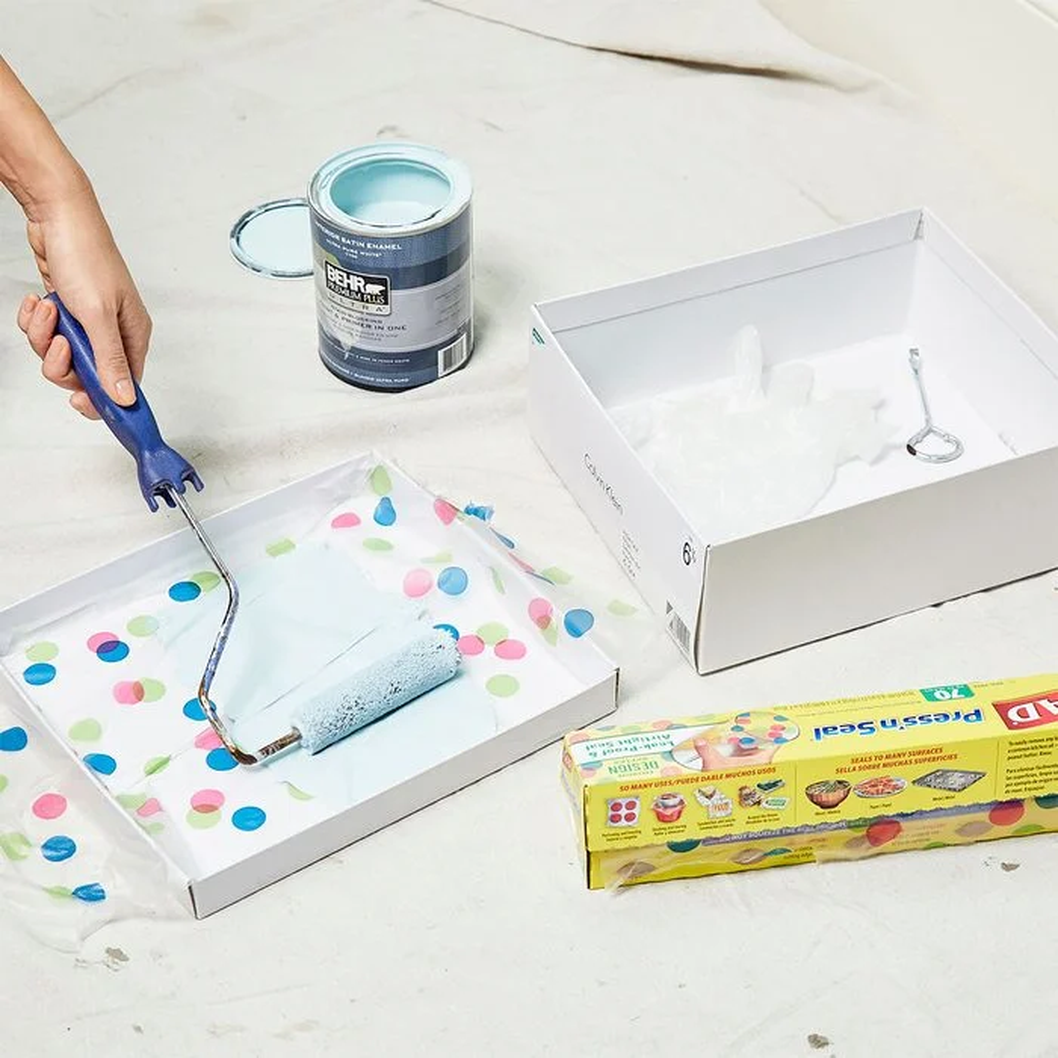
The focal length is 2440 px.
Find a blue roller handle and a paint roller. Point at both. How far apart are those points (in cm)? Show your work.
Blue roller handle: pixel (129, 420), depth ≈ 144.2 cm
Paint roller: pixel (170, 488), depth ≈ 144.7 cm
Offset across the image ≈ 4.6 cm
Depth offset = 144.7 - 144.2 = 0.5 cm
Distance = √(offset across the image² + depth offset²) = √(4.6² + 0.5²) = 4.6 cm
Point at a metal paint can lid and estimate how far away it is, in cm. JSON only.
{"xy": [275, 239], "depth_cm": 179.6}
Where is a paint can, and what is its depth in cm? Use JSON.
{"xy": [378, 262], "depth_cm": 154.0}
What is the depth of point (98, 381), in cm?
144.6
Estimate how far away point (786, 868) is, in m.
1.361
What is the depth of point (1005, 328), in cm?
158.3
